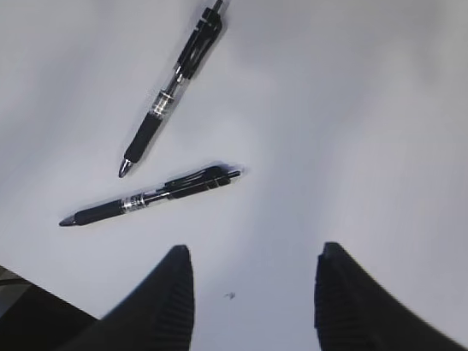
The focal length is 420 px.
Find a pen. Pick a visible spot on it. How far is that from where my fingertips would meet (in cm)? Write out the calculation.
Where the fingertips would meet: at (251, 255), depth: about 12.1 cm
Pen: at (207, 30), depth: about 28.9 cm
Ahead = object depth - fingertip depth = 28.9 - 12.1 = 16.8 cm
Right of the fingertips: about -3.2 cm
Down from the fingertips: about -12.0 cm
Distance = sqrt(ahead^2 + right^2 + down^2) = sqrt(16.8^2 + (-3.2)^2 + (-12.0)^2) = 20.9 cm
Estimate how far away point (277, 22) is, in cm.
29.0
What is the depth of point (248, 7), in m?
0.292
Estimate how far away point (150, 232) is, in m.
0.327
